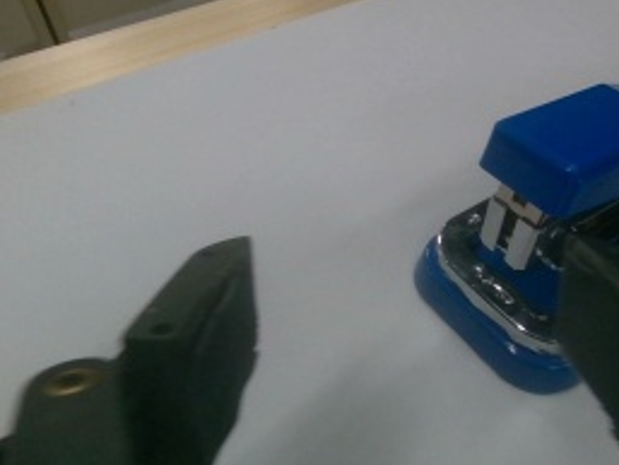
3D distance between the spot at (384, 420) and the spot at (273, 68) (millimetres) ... 182
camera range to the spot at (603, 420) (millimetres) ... 125
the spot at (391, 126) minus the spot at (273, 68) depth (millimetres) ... -37
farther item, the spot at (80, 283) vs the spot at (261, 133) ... spot at (261, 133)
